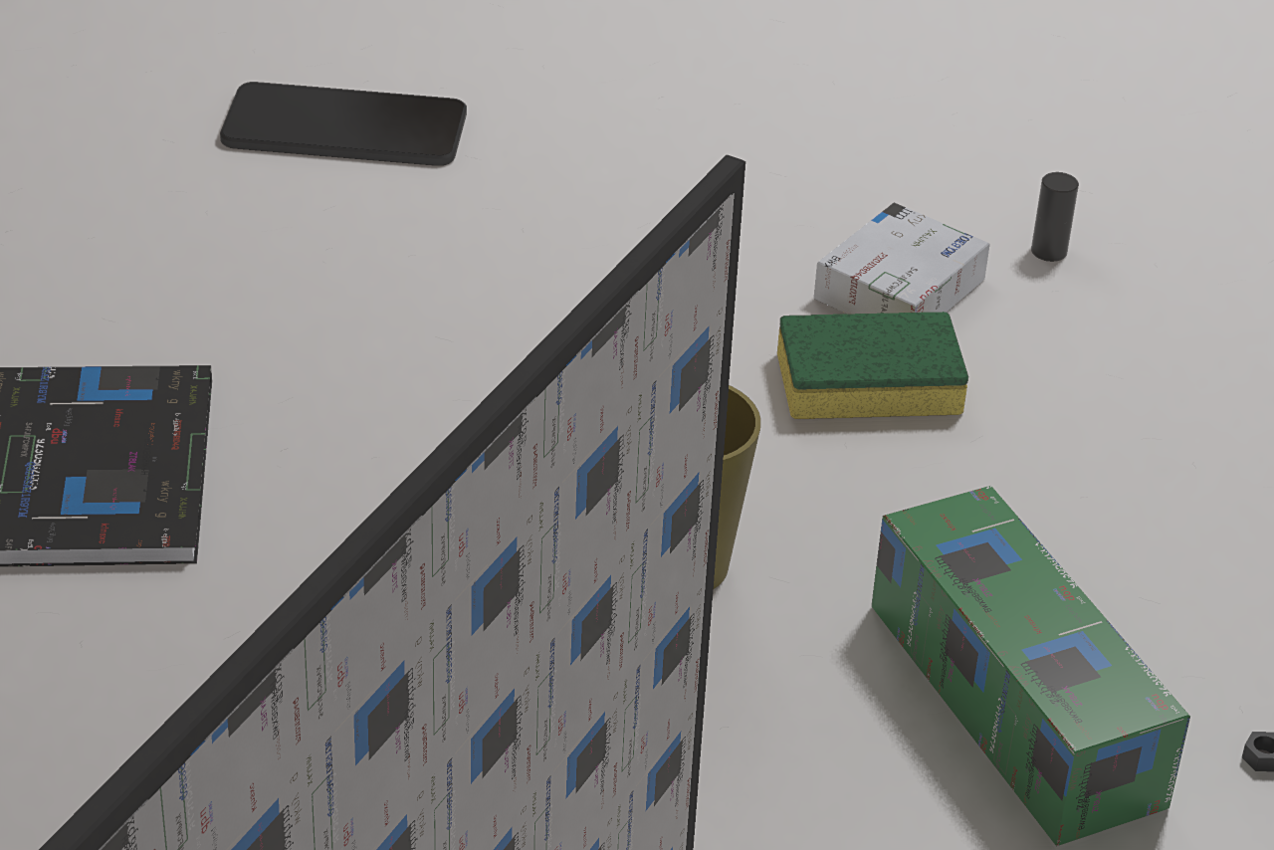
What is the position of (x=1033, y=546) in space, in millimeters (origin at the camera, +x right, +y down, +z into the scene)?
(210, 65, 1451)

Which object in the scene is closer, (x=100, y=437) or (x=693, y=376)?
(x=693, y=376)

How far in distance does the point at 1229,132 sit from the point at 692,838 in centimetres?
91.5

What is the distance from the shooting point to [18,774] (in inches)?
54.48

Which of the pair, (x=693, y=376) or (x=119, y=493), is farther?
(x=119, y=493)

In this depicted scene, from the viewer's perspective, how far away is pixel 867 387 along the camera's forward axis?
5.334ft

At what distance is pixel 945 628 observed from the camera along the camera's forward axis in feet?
4.69

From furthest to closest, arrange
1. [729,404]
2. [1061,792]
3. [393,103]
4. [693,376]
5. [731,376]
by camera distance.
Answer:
[393,103] → [731,376] → [729,404] → [1061,792] → [693,376]

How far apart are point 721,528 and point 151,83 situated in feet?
2.12

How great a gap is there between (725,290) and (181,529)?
2.003 ft

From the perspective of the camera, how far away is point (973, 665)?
141.0 cm

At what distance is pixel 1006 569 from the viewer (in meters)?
1.44

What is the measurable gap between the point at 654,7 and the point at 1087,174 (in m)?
0.36

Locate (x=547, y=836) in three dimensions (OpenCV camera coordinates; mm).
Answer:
(-33, 152, 1011)

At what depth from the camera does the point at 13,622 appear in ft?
4.83

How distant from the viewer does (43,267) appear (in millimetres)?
1729

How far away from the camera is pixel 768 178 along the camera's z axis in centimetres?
184.3
